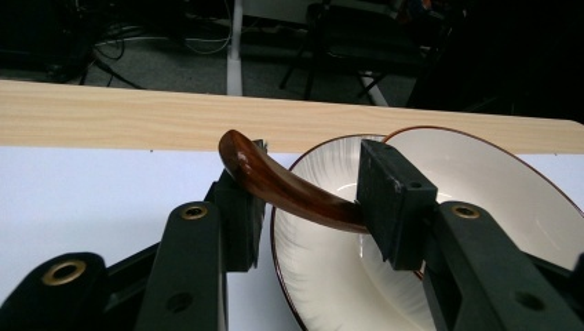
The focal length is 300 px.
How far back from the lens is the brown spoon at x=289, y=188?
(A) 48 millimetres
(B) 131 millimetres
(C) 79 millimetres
C
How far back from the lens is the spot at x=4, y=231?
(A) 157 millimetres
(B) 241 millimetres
A
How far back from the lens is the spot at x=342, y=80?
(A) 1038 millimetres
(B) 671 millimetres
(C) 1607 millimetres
C
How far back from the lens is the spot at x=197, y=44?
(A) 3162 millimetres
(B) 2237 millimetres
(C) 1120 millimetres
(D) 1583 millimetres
D
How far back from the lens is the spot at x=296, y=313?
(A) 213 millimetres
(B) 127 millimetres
B
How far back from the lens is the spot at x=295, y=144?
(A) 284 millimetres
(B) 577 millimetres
A
